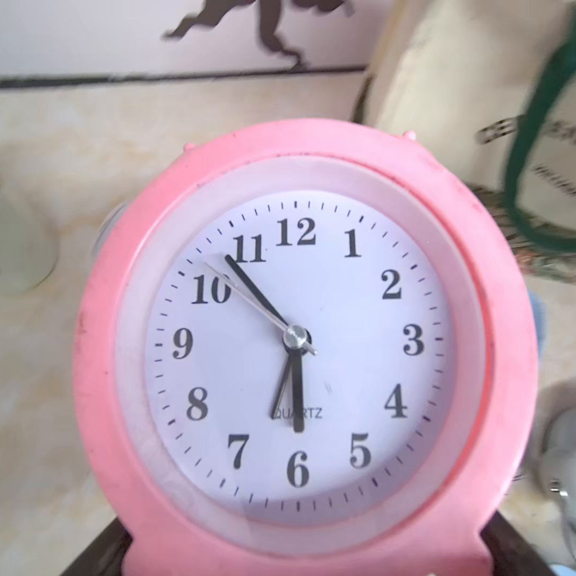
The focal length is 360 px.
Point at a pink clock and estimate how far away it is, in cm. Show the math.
Pixel: (304, 353)
Opposite edges: (74, 371), (536, 367)
Size in the image = √((536 - 74)² + (371 - 367)²) = 462 px
Actual size ≈ 10.4 cm
Depth = focal length × actual size / size in the image = 360 × 10.4 / 462 = 8.1 cm
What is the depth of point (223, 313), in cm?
9.3
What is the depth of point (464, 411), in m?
0.080
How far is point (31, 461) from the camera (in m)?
0.248
